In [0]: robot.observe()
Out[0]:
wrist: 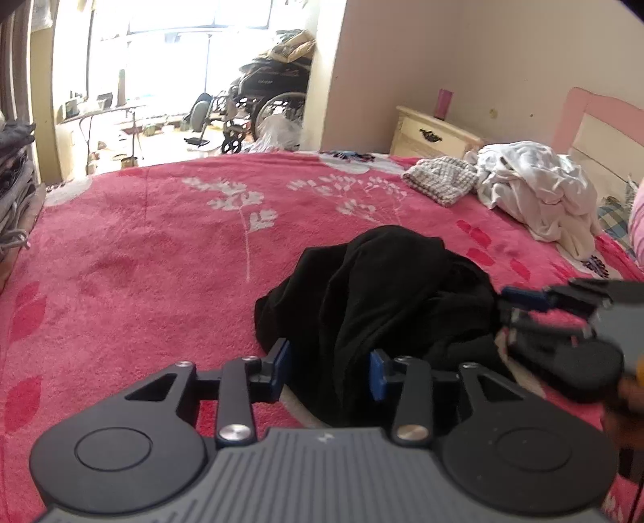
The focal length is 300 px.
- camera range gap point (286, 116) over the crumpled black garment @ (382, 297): 154.8cm.
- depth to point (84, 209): 32.3cm.
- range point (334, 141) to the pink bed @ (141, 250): 148.1cm.
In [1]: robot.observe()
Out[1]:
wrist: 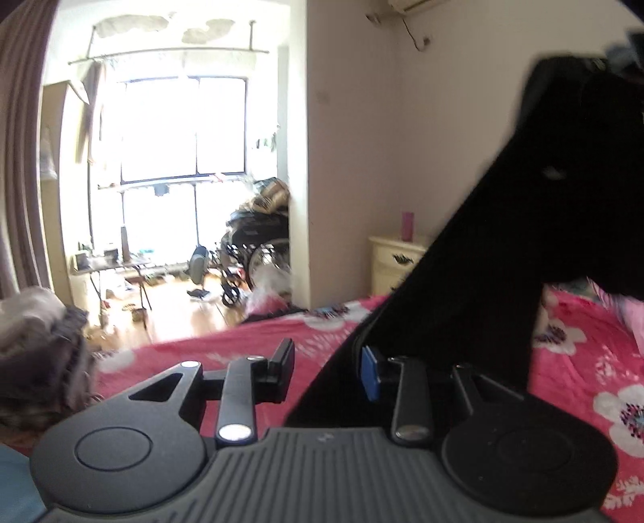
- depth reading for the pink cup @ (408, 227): 163.6cm.
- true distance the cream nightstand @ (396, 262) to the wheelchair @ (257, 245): 102.3cm.
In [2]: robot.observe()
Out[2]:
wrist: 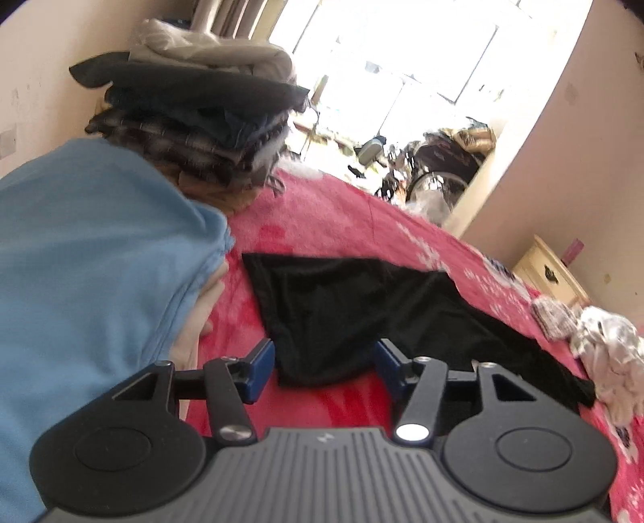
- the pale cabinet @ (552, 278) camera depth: 125.1cm.
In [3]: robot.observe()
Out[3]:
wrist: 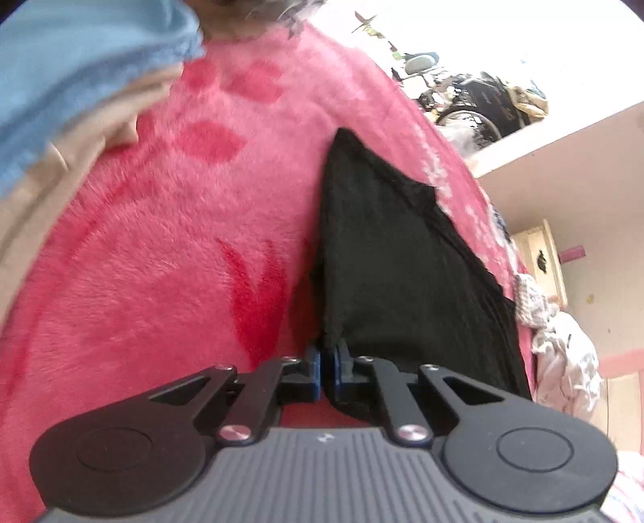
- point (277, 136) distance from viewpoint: 23.2cm.
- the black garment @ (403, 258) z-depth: 26.9cm.
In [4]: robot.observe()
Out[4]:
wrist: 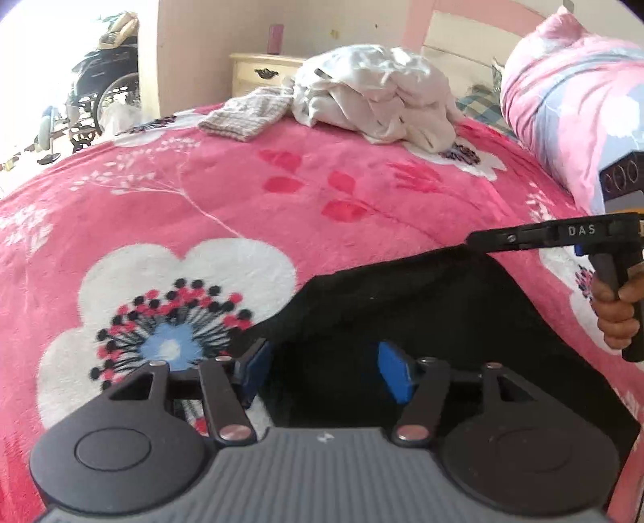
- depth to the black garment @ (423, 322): 20.7cm.
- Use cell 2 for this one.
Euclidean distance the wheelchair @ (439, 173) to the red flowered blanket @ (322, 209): 169.1cm.
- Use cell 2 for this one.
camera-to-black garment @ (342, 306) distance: 32.7cm.
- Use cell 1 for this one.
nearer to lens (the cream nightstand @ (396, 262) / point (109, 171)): The cream nightstand @ (396, 262).
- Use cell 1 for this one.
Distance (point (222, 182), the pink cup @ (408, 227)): 232.4cm.
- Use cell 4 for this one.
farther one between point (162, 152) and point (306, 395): Point (162, 152).
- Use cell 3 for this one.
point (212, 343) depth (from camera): 15.4cm.
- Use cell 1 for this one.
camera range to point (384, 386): 10.0cm.
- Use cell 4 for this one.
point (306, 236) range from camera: 29.1cm.
